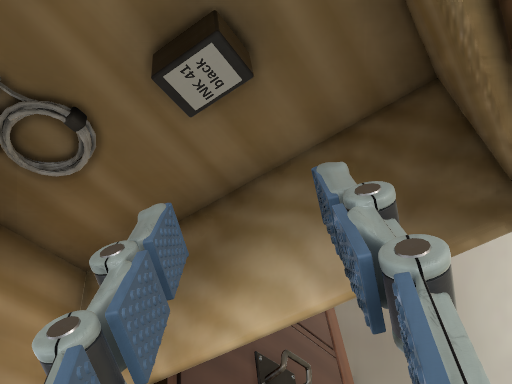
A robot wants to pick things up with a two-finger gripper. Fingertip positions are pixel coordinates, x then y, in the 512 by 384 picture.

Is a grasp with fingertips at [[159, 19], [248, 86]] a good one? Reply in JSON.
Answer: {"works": true}

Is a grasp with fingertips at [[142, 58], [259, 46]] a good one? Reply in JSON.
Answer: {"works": true}

